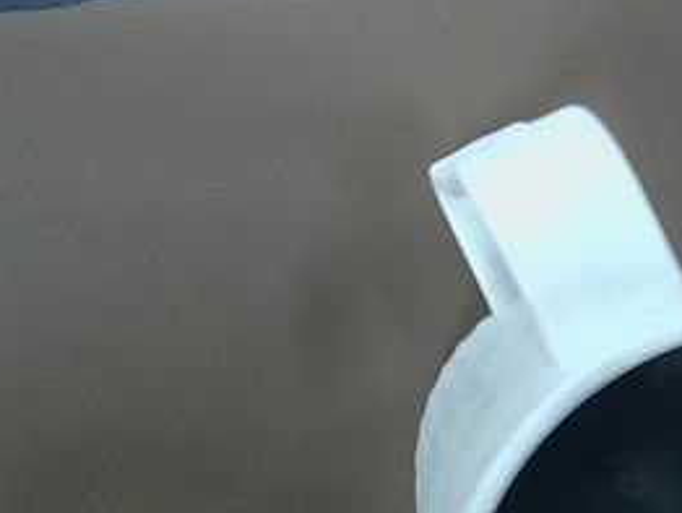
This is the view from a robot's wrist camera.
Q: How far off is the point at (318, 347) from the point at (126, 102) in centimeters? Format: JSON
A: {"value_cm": 5.9}
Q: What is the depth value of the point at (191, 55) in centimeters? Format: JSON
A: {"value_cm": 22.8}
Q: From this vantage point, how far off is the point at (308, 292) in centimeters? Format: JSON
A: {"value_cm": 23.3}
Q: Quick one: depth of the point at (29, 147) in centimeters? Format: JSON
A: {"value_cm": 23.1}
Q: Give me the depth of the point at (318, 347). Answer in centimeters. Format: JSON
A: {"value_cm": 23.4}
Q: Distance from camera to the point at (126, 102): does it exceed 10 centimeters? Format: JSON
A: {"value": true}
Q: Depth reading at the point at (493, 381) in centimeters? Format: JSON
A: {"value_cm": 19.2}
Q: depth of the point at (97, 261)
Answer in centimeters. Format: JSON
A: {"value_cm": 23.3}
